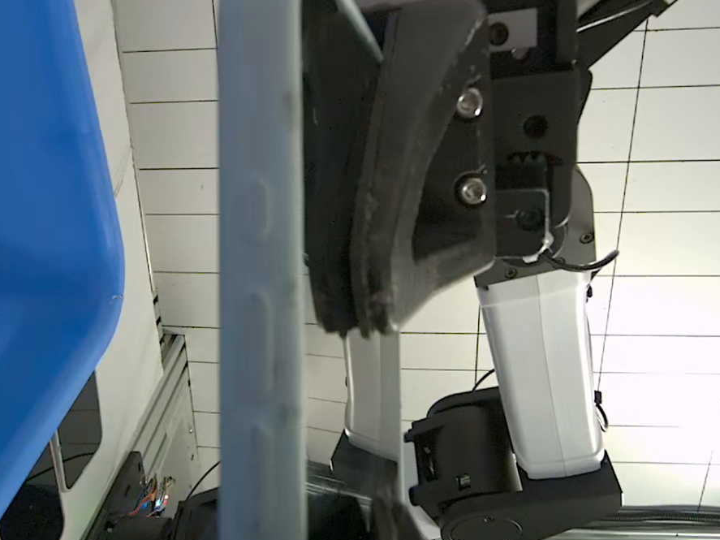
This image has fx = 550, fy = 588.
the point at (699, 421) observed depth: 81.0 cm
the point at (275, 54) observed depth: 6.6 cm
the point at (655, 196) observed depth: 68.7 cm
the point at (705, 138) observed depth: 66.3 cm
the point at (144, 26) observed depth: 60.7 cm
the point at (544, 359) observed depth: 34.5 cm
